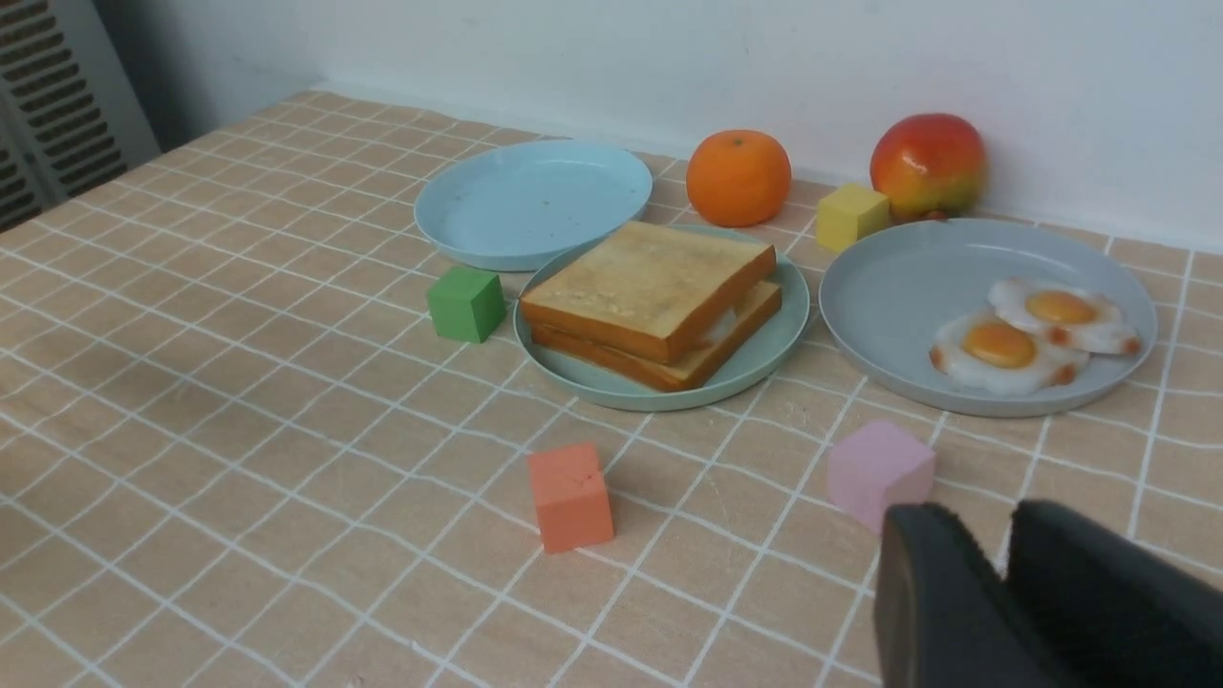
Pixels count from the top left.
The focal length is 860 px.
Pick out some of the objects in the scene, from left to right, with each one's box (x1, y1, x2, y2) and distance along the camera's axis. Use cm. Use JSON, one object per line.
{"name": "light blue plate", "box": [415, 140, 653, 271], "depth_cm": 69.5}
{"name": "green cube", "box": [426, 266, 506, 343], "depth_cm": 54.3}
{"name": "gray plate", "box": [512, 226, 811, 412], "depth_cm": 52.8}
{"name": "toast sandwich", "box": [519, 222, 777, 365], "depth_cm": 51.0}
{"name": "orange-red block", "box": [527, 442, 614, 553], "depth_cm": 40.2}
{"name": "toast sandwich", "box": [531, 281, 782, 392], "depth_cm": 53.6}
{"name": "orange fruit", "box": [686, 130, 792, 227], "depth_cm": 61.7}
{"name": "yellow cube", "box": [815, 183, 890, 253], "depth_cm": 58.2}
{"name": "gray plate", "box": [819, 219, 1158, 418], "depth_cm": 55.2}
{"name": "pink cube", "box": [827, 420, 935, 534], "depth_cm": 40.0}
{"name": "red apple", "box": [869, 113, 987, 223], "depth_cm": 57.6}
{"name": "fried egg", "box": [929, 311, 1090, 397], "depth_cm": 49.4}
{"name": "fried egg", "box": [987, 277, 1142, 355], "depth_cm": 50.5}

